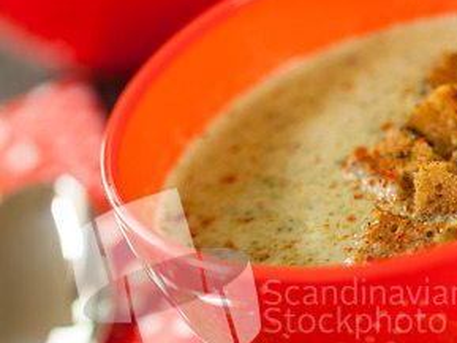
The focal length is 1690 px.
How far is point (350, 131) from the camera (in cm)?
44.3
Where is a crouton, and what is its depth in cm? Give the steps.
Pixel: (392, 158)
Endpoints: (345, 168), (434, 152)
Span in the image = √((434 - 345)² + (168 - 152)²) = 90 px
Actual span ≈ 2.2 cm
Distance from the camera = focal length × actual span / span in the image = 1690 × 2.2 / 90 = 41.3 cm
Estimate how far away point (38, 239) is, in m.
0.497
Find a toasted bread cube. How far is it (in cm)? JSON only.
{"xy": [456, 190], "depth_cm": 37.7}
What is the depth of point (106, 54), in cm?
53.4
